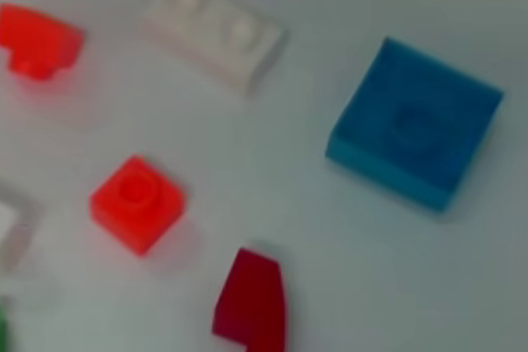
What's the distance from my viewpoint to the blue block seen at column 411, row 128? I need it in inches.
9.6 in

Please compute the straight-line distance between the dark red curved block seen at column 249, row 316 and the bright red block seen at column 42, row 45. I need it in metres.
0.082 m

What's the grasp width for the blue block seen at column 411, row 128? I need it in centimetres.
3.1 cm

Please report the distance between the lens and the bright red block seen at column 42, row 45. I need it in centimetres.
24.3 cm

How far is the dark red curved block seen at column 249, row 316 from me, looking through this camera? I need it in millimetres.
222 mm

